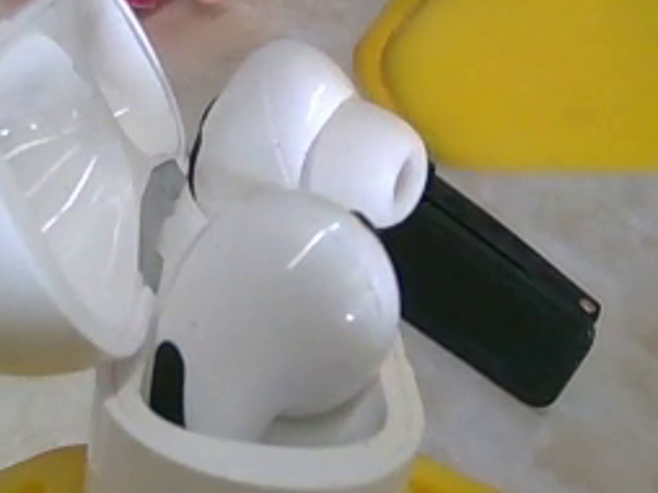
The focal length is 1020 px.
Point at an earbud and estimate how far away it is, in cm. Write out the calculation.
Pixel: (283, 299)
Edges: (159, 316), (397, 316)
Apparent span = 397 − 159 = 238 px
Real span ≈ 1.5 cm
Depth = focal length × real span / apparent span = 1020 × 1.5 / 238 = 6.4 cm
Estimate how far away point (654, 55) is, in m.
0.085
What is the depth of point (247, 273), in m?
0.063
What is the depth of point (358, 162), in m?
0.086
